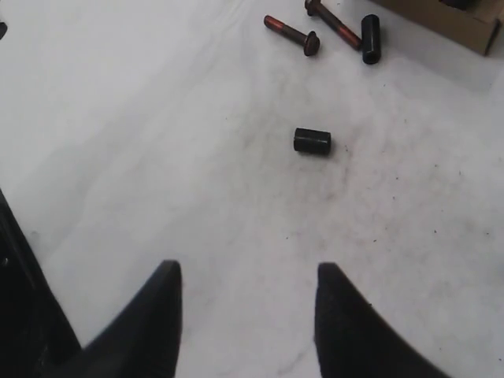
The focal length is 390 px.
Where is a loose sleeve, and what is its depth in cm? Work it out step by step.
Location: (313, 142)
Endpoints: (294, 139), (330, 144)
Apparent span = sqrt((330 - 294)^2 + (144 - 139)^2) = 36 px
Physical span ≈ 3.0 cm
Depth = focal length * physical span / apparent span = 390 * 3.0 / 36 = 32.5 cm
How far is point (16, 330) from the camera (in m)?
0.344
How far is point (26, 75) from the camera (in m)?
0.478
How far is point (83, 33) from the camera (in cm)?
46.4
